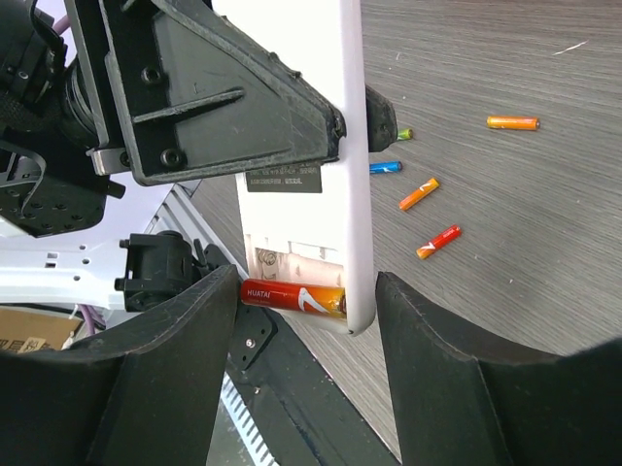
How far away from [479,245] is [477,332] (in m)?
0.261

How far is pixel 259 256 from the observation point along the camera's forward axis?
0.140 metres

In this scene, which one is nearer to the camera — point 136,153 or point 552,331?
point 136,153

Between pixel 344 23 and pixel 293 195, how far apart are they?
0.167ft

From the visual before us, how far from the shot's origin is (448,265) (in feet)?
1.103

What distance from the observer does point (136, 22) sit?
126mm

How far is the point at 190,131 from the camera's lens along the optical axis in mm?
130

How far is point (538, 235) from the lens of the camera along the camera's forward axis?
298 millimetres

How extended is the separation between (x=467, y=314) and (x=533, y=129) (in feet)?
0.552

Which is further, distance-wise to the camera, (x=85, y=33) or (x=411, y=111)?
(x=411, y=111)

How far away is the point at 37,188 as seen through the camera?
0.209m

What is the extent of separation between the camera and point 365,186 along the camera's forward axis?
11.2 centimetres

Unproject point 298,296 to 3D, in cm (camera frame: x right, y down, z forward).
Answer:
(-0.5, 2.2, 12.9)

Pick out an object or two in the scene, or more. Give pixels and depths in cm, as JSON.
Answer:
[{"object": "grey label", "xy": [284, 179], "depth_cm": 12.2}]

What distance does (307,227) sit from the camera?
4.80 inches

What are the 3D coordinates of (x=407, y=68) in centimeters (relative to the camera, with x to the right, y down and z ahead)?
(11.1, -19.2, 44.3)

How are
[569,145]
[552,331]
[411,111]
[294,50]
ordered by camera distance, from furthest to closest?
1. [411,111]
2. [569,145]
3. [552,331]
4. [294,50]
